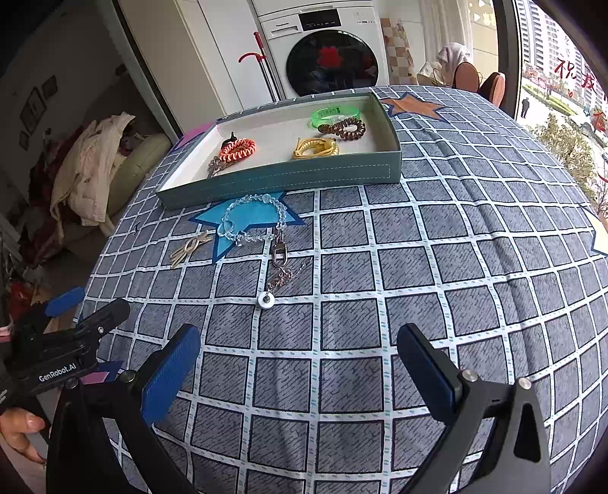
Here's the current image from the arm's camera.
[request] Distance between the point at (134, 211) and the point at (300, 85) please
[a] 1140 millimeters
[b] 797 millimeters
[c] 557 millimeters
[reply] [a] 1140 millimeters
[request] How far back from the lens is the point at (277, 330)?
[a] 150 millimeters
[b] 287 millimeters
[reply] [a] 150 millimeters
[request] Farther one, the point at (369, 213) or the point at (481, 336)?
[a] the point at (369, 213)
[b] the point at (481, 336)
[reply] [a] the point at (369, 213)
[request] From this vantage point, how far off is the point at (465, 250)?
[a] 146 millimeters
[b] 208 millimeters
[reply] [a] 146 millimeters
[request] From the camera's point of view, how much farther is the point at (352, 83) than the point at (134, 211)?
[a] 649 millimeters
[b] 2940 millimeters
[c] 1382 millimeters
[reply] [a] 649 millimeters
[request] Guess how far the point at (300, 85) is from the lens.
[a] 1015 millimeters
[b] 2220 millimeters
[reply] [a] 1015 millimeters
